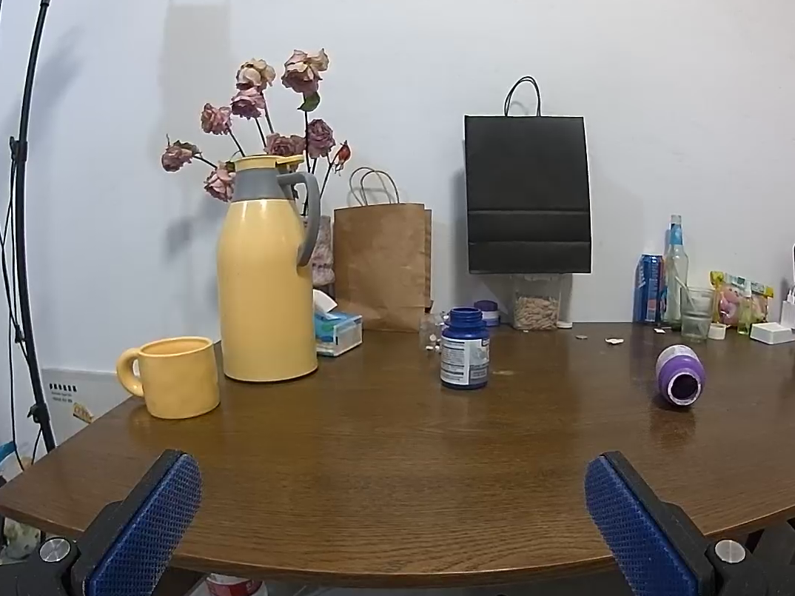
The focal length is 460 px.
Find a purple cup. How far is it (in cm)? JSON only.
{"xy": [679, 375], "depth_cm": 45.1}
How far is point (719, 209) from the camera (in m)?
0.929
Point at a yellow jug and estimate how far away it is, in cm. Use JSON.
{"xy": [265, 272], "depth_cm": 56.8}
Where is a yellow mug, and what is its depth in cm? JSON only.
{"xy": [172, 378], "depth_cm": 45.7}
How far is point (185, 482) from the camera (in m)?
0.098
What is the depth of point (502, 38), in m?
0.883
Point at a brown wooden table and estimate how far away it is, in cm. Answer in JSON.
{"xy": [365, 428], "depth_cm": 46.0}
